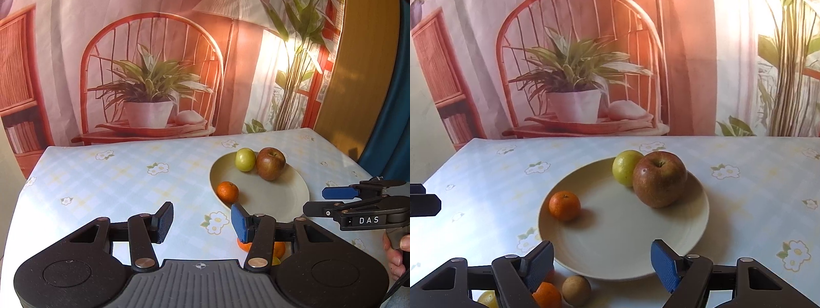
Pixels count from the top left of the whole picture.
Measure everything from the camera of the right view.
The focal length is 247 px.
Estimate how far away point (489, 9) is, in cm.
43.1
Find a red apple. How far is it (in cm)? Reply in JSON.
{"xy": [660, 179], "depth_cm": 25.9}
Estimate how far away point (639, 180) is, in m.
0.273
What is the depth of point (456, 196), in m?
0.400
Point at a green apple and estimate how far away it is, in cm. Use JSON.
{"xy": [626, 167], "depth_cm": 30.9}
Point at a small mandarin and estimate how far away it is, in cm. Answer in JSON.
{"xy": [565, 206], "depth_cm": 28.5}
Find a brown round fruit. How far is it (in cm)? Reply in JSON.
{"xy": [576, 290], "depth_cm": 20.4}
